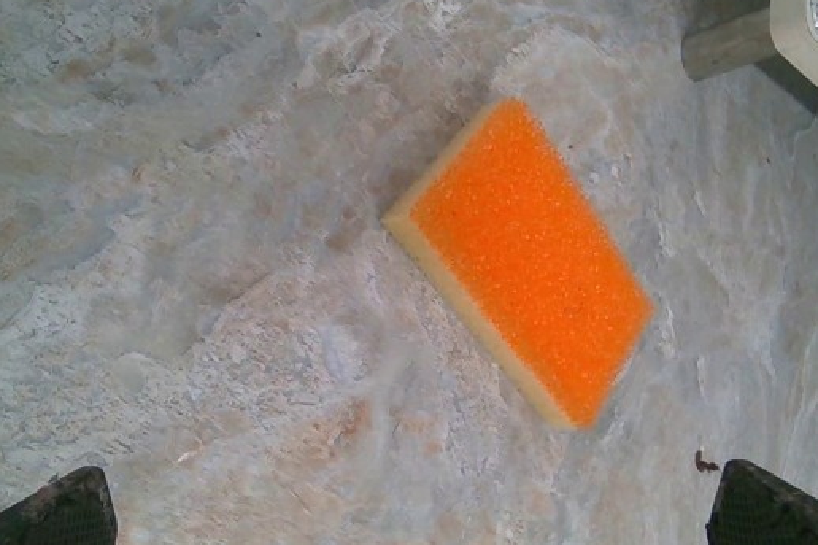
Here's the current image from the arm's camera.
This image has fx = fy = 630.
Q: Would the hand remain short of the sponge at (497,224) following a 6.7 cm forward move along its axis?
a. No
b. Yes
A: b
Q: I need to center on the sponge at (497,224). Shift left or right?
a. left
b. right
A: b
